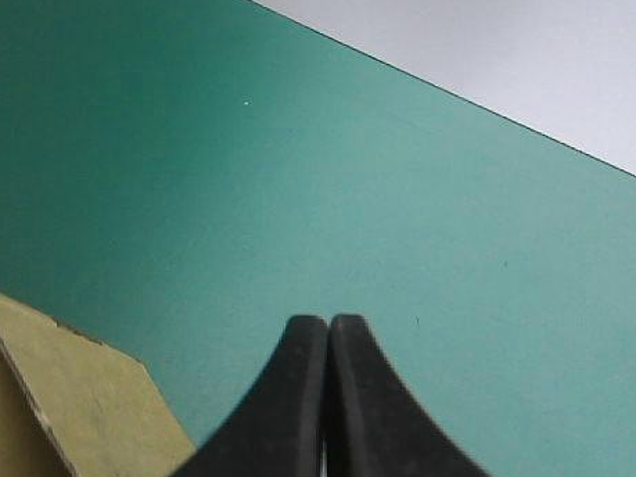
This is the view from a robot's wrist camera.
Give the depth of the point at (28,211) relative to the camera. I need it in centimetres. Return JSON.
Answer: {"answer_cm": 45.2}
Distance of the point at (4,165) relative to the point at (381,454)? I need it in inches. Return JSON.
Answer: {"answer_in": 17.7}
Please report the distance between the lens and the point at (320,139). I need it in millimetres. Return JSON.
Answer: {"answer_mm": 526}
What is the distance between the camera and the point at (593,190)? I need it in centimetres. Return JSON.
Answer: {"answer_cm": 54.7}
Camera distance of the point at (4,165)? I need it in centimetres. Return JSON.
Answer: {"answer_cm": 46.6}
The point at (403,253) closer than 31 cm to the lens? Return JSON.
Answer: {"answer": false}
